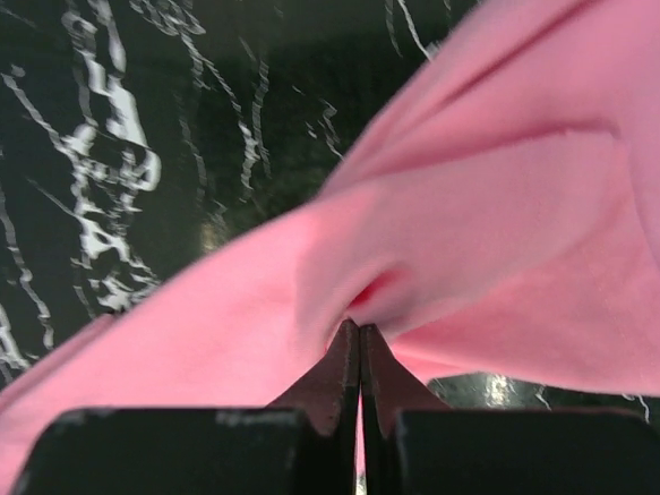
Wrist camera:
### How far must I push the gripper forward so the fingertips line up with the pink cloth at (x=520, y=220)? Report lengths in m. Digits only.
0.03

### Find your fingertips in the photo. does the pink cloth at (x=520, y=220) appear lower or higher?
higher

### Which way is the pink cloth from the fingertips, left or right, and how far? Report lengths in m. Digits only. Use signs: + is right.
0.06

